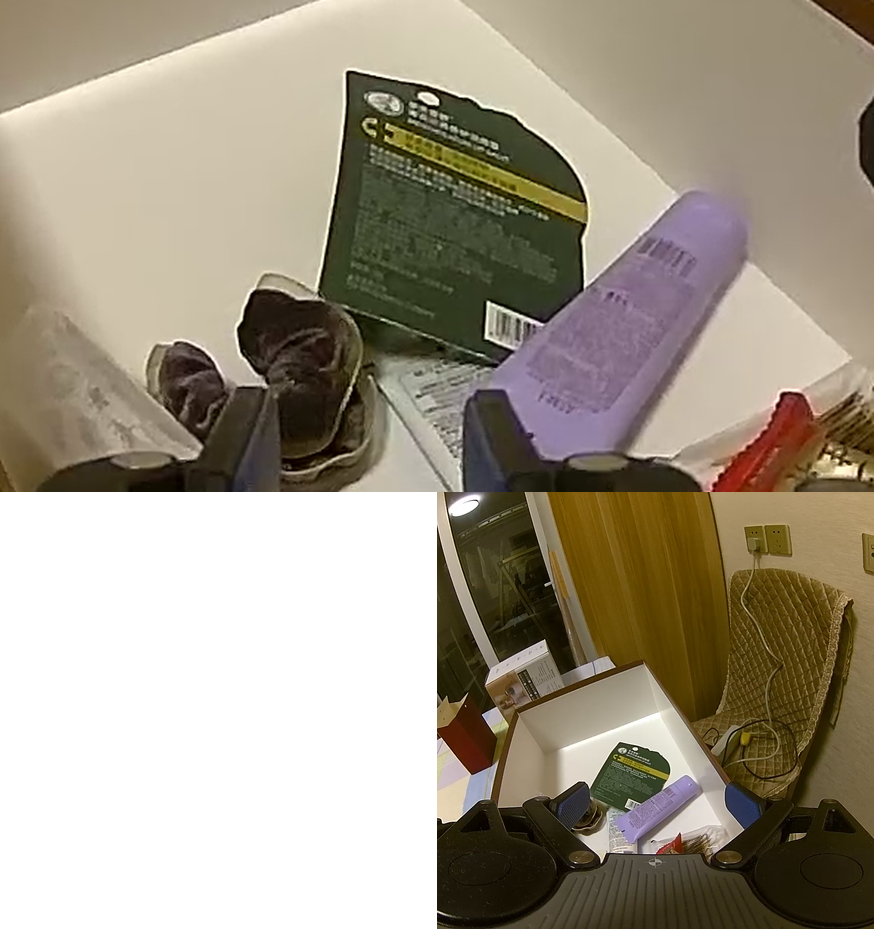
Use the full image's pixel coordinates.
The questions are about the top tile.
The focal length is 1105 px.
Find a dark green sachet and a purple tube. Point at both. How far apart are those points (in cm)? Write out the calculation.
Dark green sachet: at (451, 212), depth ~ 34.7 cm
Purple tube: at (621, 330), depth ~ 31.2 cm
Offset across the image ~ 5.8 cm
Depth offset = 34.7 - 31.2 = 3.5 cm
Total distance = sqrt(offset across the image**2 + depth offset**2) = sqrt(5.8**2 + 3.5**2) = 6.8 cm
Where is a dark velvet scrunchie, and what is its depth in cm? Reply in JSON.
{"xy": [305, 351], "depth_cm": 29.7}
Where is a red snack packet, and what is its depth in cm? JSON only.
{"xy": [768, 462], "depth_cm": 27.2}
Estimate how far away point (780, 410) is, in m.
0.286
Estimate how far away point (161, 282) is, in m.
0.356
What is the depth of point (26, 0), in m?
0.383
